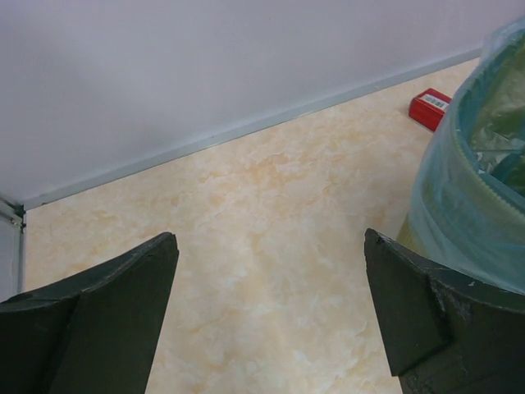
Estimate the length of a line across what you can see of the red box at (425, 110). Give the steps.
Physical span ≈ 6.2 cm
Edge pixels: (419, 122), (437, 91)
Span in the image = sqrt((437 - 419)^2 + (122 - 91)^2) = 36 px
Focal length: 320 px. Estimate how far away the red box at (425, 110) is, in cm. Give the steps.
Distance = focal length * physical span / span in the image = 320 * 6.2 / 36 = 55.1 cm
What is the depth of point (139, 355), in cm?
10.7
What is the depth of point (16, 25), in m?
0.388
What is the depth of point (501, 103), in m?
0.293
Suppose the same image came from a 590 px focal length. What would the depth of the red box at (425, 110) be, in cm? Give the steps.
Distance = focal length * physical span / span in the image = 590 * 6.2 / 36 = 101.6 cm
